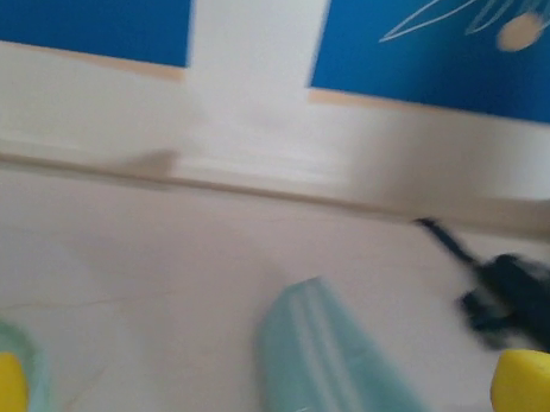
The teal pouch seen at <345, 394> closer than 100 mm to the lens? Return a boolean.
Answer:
false
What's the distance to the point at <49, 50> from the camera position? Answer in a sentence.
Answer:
The range from the camera to the point at <49, 50> is 451 mm.
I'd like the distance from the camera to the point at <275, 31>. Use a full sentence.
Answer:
The distance between the camera and the point at <275, 31> comes out to 449 mm.
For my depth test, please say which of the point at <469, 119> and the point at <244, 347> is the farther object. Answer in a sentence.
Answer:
Of the point at <469, 119> and the point at <244, 347>, the one with the larger depth is the point at <469, 119>.
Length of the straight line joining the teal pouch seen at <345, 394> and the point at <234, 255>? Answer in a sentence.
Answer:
The distance from the teal pouch seen at <345, 394> to the point at <234, 255> is 190 mm.
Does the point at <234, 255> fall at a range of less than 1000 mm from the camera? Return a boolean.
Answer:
true
